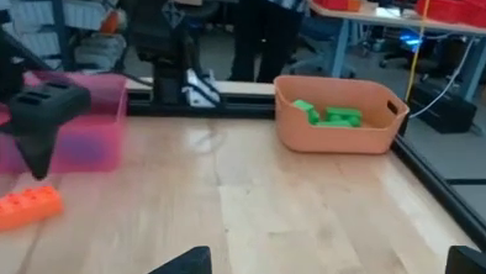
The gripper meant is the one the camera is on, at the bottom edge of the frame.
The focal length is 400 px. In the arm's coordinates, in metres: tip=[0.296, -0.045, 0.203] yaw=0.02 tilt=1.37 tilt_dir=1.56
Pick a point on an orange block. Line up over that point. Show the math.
Orange block: at (26, 207)
Spot straight below the gripper: below the image
Gap right in the image ≈ -0.257 m
Gap up in the image ≈ 0.248 m
Image right, in the arm's axes = (cos(yaw), sin(yaw)) = (cos(0.02), sin(0.02)) = (1.000, 0.020)
Image up, in the arm's axes = (-sin(yaw), cos(yaw)) = (-0.020, 1.000)
Move = gap right · image right + gap up · image up = -0.257 · (1.000, 0.020) + 0.248 · (-0.020, 1.000) = (-0.262, 0.243) m
New position = tip + move = (0.296, -0.045) + (-0.262, 0.243) = (0.034, 0.198) m
Length of the move = √((-0.262)² + 0.243²) = 0.357 m
Lined up before moving (within 0.02 m)? 0.357 ≥ 0.02, so no
